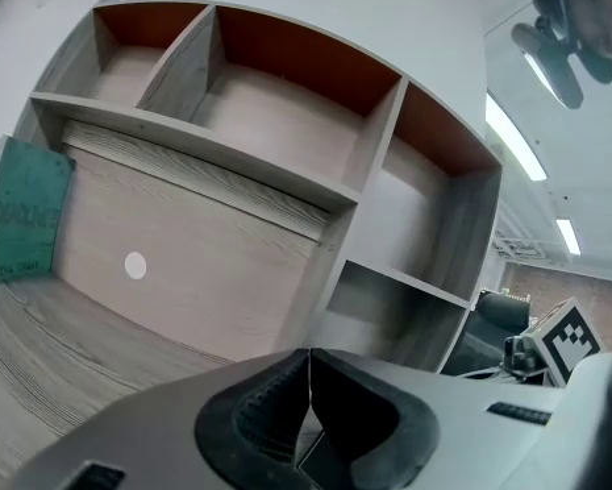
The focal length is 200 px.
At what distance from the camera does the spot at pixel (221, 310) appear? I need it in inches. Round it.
Roughly 13 in.
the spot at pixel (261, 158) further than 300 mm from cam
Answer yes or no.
No.
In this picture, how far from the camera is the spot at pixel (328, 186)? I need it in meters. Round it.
Roughly 0.22 m.
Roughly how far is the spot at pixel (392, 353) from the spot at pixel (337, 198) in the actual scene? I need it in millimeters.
Roughly 359 mm.
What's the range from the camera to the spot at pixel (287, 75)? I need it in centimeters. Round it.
Roughly 31 cm.
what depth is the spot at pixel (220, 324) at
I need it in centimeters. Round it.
Roughly 33 cm.
